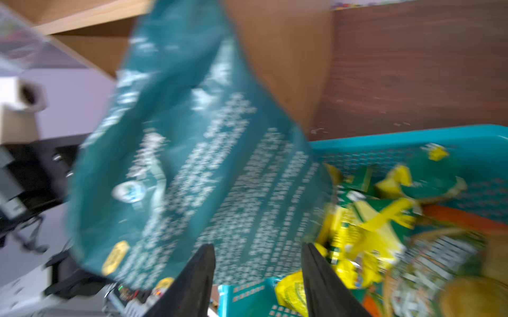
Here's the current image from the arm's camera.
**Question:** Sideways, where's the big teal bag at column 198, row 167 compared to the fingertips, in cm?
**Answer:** I'd say 5 cm to the left.

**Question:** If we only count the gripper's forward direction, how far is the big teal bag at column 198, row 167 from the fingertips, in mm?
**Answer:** Around 58 mm to go.

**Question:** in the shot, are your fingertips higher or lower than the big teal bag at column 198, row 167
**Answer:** The fingertips are lower in the shot.

